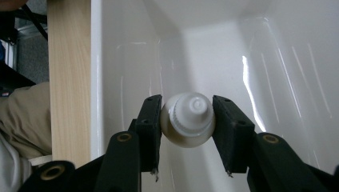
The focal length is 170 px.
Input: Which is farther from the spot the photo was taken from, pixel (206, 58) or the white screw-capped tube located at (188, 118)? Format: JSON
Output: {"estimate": "pixel (206, 58)"}
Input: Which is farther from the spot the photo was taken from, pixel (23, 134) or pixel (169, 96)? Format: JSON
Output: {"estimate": "pixel (23, 134)"}
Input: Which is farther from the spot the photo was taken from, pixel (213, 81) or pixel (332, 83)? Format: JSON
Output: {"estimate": "pixel (213, 81)"}
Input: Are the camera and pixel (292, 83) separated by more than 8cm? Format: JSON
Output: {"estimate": true}
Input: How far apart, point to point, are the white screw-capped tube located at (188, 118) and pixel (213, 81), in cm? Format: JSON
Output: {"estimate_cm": 14.3}
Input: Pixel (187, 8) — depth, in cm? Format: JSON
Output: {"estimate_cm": 19.6}
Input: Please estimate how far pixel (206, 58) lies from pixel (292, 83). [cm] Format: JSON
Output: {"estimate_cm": 10.2}
